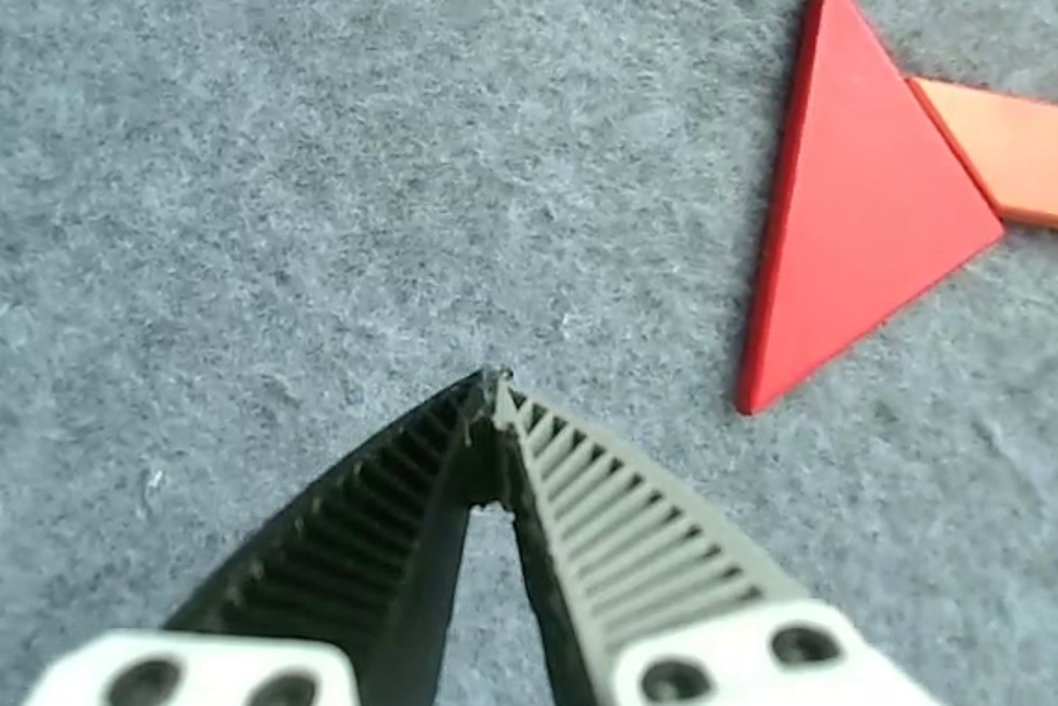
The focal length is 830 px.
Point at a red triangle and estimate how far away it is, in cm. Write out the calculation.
Pixel: (879, 208)
Edge pixels: (775, 191), (1001, 232)
Apparent size = sqrt((1001 - 775)^2 + (232 - 191)^2) = 230 px
True size: about 4.8 cm
Distance from the camera = focal length * true size / apparent size = 830 * 4.8 / 230 = 17.3 cm
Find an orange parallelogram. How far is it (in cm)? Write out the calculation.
Pixel: (1051, 165)
Edge pixels: (1010, 220), (1033, 100)
Apparent size = sqrt((1033 - 1010)^2 + (220 - 100)^2) = 122 px
True size: about 2.7 cm
Distance from the camera = focal length * true size / apparent size = 830 * 2.7 / 122 = 18.4 cm
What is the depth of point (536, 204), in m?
0.17
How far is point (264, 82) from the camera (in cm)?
17.1
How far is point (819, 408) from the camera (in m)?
0.17
